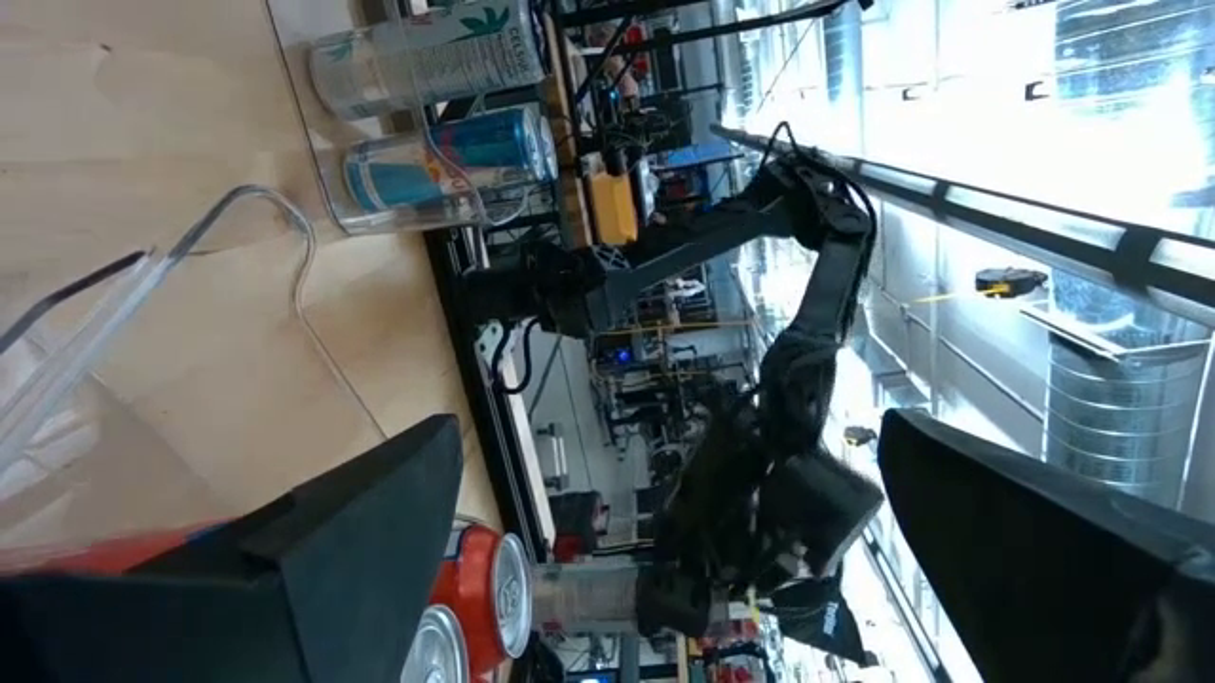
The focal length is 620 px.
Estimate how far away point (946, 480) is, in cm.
8.6
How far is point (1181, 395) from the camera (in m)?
2.06
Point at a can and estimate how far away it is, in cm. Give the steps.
Location: (452, 54)
Edge pixels: (314, 81), (538, 35)
Span in pixels = √((538 - 314)² + (81 - 35)²) = 229 px
Physical span ≈ 13.6 cm
Distance from the camera = focal length · physical span / span in pixels = 620 · 13.6 / 229 = 36.8 cm
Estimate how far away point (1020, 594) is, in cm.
7.3
